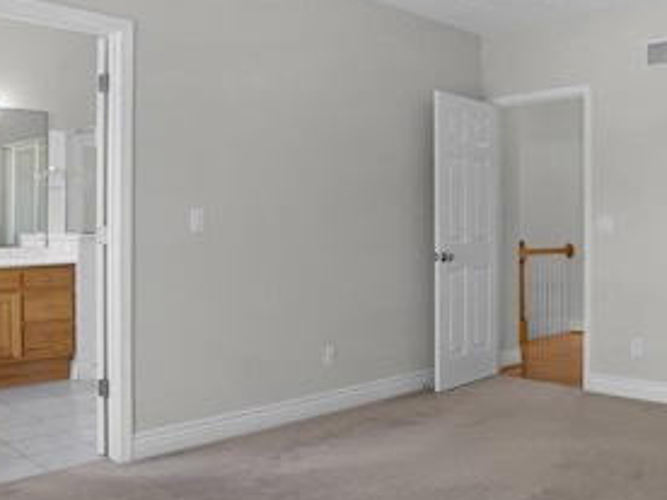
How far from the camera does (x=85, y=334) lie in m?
5.71

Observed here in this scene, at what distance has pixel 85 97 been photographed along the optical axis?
6360 mm

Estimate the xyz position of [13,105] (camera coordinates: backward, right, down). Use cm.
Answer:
(-611, -248, -113)

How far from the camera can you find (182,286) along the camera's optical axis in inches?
156

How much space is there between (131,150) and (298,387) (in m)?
1.68

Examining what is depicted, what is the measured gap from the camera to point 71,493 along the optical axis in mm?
3324

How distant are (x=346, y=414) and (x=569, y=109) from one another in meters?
4.65

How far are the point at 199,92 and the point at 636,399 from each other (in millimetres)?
3360

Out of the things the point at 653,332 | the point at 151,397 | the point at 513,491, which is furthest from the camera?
the point at 653,332

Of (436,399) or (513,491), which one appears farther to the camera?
(436,399)

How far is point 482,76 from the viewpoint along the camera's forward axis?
577 centimetres

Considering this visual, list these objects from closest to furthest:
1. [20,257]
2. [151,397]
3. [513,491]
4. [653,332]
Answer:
1. [513,491]
2. [151,397]
3. [653,332]
4. [20,257]

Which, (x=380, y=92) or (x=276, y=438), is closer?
(x=276, y=438)

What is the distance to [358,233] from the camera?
4.86 meters

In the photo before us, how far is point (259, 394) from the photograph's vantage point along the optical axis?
4.30m

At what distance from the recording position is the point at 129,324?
3758mm

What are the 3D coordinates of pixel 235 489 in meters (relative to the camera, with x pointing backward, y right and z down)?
(-3.33, -0.42, 1.05)

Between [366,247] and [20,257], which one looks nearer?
[366,247]

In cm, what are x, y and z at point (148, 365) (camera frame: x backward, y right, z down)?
(-384, -91, 58)

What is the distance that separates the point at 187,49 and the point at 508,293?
327 cm

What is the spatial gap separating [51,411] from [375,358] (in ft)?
6.70

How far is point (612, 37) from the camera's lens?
16.3 ft

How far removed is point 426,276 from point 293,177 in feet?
4.54
